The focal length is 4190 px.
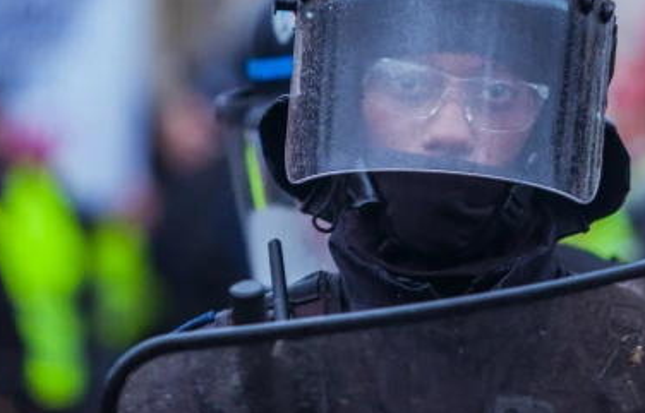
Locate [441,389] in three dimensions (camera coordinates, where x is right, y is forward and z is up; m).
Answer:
(0.12, 4.16, -0.18)

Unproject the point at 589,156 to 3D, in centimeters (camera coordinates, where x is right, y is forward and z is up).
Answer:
(32, 495, 6)

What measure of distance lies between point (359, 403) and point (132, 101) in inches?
538

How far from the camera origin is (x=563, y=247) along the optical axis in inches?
222

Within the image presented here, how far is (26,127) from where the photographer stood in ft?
57.0

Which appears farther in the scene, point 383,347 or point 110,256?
point 110,256

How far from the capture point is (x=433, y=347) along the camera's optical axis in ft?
13.6

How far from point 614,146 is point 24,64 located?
12486 mm

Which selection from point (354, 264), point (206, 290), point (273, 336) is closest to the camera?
point (273, 336)

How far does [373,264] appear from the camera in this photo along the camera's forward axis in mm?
4830

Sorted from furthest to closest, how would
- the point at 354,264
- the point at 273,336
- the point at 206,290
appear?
the point at 206,290
the point at 354,264
the point at 273,336

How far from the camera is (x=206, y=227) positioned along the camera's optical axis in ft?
51.9

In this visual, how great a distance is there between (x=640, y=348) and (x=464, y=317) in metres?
0.23

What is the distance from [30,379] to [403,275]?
7668 millimetres

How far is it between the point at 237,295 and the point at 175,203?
40.5ft

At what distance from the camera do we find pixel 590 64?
4.98 metres

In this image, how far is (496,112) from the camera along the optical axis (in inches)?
189

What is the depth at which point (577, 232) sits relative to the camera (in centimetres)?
513

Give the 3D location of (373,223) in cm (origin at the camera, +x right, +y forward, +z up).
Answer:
(6, 489, -2)

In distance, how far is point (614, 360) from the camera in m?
4.27

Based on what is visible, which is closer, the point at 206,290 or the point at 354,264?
the point at 354,264

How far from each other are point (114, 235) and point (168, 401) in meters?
14.1
